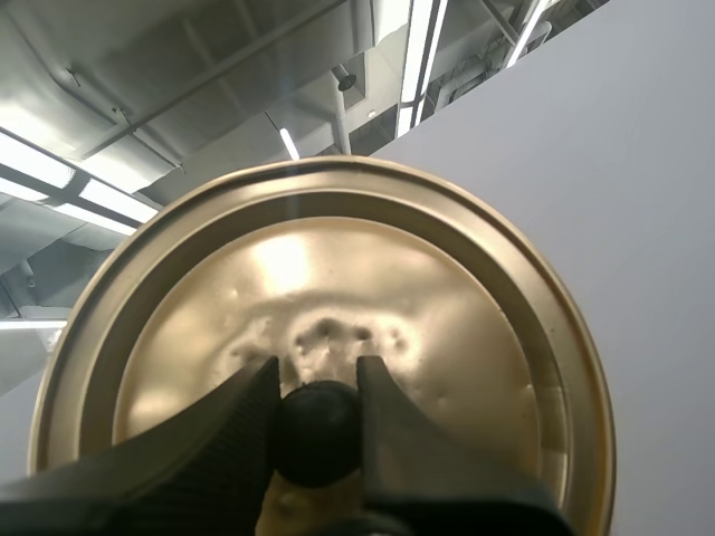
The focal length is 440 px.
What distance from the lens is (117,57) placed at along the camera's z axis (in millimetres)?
1264

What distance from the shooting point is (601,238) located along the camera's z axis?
0.336 meters

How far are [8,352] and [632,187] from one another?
2551 millimetres

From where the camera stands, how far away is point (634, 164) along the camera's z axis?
1.152 ft

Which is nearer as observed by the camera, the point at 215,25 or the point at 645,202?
the point at 645,202

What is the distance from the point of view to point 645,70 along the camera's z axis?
0.377 metres

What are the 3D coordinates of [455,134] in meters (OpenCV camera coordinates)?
(0.077, -0.114, 0.373)

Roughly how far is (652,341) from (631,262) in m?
0.060

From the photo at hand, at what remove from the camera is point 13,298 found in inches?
81.25

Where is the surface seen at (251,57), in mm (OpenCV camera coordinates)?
(-396, -732, 1507)

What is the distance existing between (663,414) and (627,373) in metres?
0.034

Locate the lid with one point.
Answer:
(324, 279)

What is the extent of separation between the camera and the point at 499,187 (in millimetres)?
354

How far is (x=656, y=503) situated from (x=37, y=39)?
1.529 m

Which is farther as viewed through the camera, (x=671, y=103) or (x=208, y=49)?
(x=208, y=49)

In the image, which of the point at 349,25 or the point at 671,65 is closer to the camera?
the point at 671,65

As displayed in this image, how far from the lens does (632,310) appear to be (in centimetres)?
31.8

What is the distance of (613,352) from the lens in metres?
0.309
